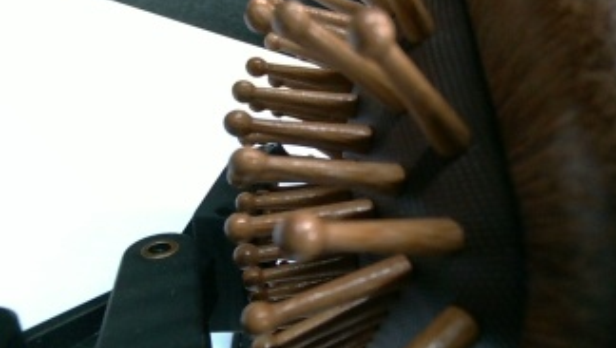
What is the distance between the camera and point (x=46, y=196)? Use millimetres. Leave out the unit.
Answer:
202
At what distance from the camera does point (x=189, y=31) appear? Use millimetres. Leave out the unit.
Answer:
312
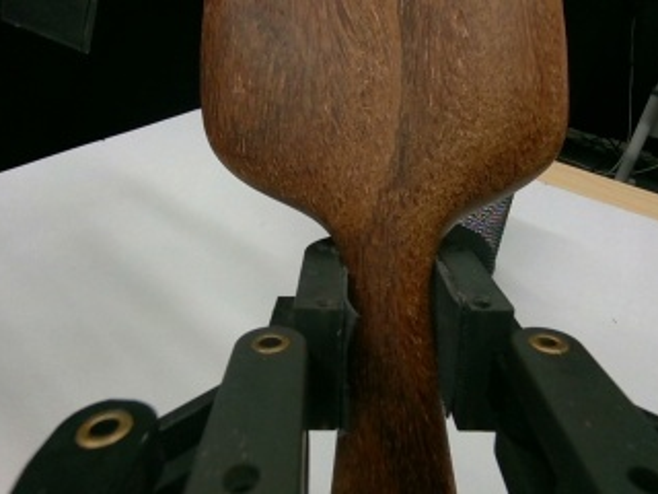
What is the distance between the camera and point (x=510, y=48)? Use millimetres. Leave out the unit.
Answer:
72
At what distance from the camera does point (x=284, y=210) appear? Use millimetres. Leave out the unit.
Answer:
388
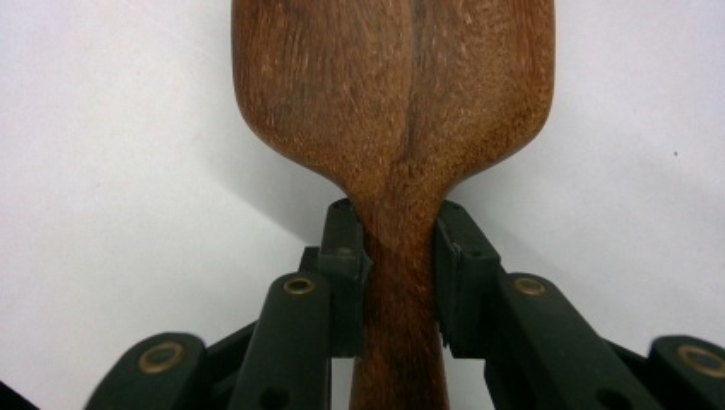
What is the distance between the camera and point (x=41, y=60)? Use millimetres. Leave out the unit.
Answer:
121
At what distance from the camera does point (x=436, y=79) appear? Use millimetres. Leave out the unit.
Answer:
72
